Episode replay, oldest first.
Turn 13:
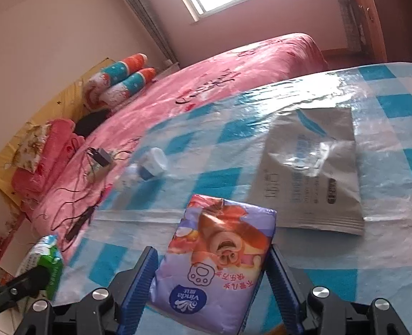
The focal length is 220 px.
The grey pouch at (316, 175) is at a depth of 14.7 cm.
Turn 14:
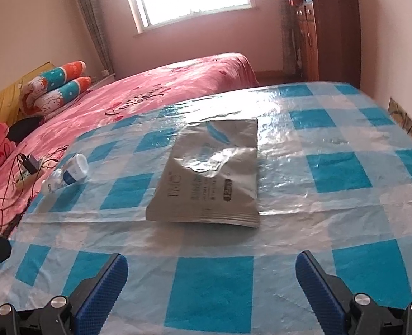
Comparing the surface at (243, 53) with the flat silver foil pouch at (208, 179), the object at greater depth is the surface at (243, 53).
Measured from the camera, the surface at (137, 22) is 227.9 cm away.
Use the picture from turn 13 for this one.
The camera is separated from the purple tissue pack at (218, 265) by 10.1 cm.
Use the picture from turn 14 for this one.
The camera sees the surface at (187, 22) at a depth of 217.5 cm.
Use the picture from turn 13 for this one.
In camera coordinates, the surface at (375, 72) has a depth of 25.4 cm.
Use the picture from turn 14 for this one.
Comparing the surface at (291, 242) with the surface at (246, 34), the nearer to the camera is the surface at (291, 242).
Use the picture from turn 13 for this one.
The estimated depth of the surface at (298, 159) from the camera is 16.3 cm.
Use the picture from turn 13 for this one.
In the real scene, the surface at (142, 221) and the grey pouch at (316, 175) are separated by 20.0 cm, point to point.
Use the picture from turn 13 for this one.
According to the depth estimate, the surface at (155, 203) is 27.1 cm from the camera.
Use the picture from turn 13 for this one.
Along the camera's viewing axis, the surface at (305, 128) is 18.7 cm out.
